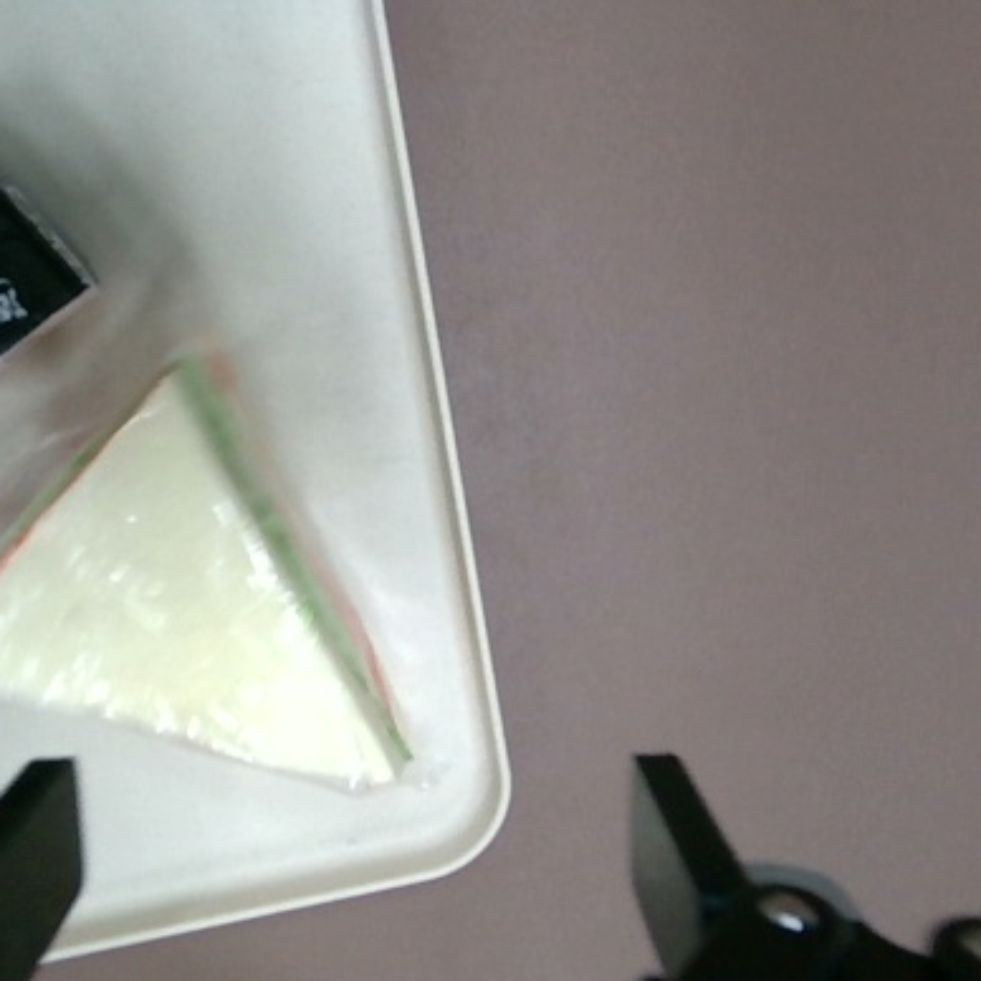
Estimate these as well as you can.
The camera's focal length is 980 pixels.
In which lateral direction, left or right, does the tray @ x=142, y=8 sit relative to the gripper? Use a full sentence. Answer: Aligning the TCP with the tray requires a shift to the left.
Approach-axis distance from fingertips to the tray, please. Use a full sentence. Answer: The tray lies ahead of the gripper tips, along the gripper axis, by 15.8 cm.
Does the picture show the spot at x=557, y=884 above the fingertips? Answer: No.
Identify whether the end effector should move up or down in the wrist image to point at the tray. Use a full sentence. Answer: Going by the hand-eye camera, the hand must shift toward the tray up.
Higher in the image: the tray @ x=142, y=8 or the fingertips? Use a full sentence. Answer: The tray @ x=142, y=8 is higher in the image.
